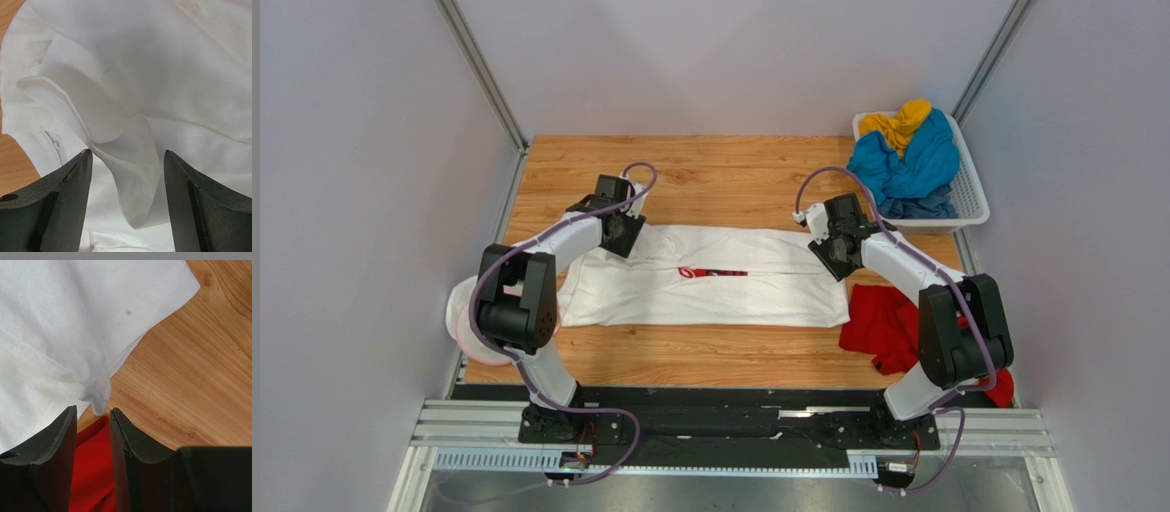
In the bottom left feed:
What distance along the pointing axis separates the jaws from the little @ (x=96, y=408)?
21 millimetres
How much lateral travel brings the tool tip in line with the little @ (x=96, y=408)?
3 millimetres right
